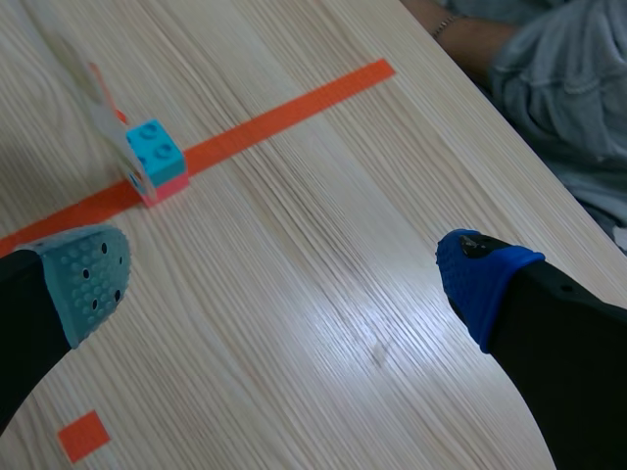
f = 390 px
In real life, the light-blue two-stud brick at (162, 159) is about 0.038 meters long.
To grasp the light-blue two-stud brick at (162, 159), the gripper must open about 0.022 meters.
